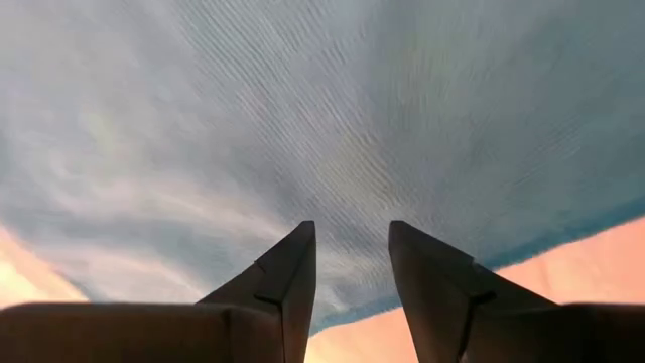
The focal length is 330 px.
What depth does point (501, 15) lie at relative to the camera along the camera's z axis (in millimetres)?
89

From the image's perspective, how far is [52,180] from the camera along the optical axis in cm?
16.2

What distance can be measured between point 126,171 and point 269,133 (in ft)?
0.25

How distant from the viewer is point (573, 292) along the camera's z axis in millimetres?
124

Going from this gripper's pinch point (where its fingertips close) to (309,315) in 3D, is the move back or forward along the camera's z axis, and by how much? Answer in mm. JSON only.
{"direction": "back", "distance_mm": 22}

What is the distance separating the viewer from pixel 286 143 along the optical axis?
12.3 centimetres

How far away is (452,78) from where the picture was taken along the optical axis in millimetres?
99

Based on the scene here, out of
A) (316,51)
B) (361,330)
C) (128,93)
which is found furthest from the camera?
(361,330)

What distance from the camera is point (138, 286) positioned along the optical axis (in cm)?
18.6

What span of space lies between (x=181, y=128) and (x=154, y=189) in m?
0.04

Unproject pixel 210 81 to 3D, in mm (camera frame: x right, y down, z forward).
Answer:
(-42, -38, 118)

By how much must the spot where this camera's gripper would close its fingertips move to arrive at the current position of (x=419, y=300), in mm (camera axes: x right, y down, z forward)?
(14, 10, -28)

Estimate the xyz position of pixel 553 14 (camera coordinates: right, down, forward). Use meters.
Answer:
(0.061, -0.046, 0.087)

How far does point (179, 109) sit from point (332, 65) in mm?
63

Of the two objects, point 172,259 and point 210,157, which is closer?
point 210,157

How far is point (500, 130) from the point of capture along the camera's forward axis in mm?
103

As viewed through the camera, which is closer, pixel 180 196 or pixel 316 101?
pixel 316 101

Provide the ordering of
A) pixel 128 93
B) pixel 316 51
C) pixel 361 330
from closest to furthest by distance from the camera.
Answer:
1. pixel 316 51
2. pixel 128 93
3. pixel 361 330

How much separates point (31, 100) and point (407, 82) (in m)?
0.16

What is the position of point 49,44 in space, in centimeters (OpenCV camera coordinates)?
(-10.8, -5.5, 12.6)

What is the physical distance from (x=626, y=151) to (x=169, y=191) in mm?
169

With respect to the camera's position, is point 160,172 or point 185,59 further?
point 160,172

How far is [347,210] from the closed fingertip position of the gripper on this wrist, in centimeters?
2.3

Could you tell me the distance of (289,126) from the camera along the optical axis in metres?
0.12

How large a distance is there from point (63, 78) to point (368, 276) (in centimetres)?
15.2

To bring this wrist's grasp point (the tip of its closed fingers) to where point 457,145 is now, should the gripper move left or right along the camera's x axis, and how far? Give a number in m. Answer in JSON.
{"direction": "right", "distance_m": 0.034}

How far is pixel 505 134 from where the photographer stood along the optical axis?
0.340 feet
